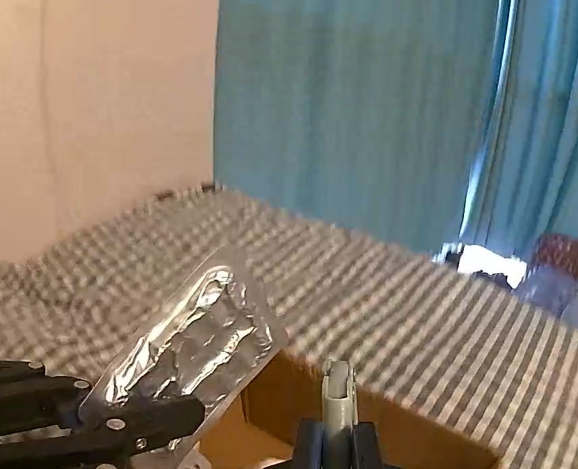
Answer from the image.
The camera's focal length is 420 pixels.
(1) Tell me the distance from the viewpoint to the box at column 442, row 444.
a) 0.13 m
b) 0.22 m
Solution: b
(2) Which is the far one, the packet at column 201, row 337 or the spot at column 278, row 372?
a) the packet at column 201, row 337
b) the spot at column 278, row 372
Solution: b
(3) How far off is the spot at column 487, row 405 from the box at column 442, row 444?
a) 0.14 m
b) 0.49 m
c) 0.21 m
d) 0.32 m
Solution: a
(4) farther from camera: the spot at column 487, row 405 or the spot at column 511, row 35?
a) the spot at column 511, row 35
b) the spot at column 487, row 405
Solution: a
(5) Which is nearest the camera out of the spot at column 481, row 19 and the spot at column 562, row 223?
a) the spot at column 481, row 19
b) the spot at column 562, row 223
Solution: a
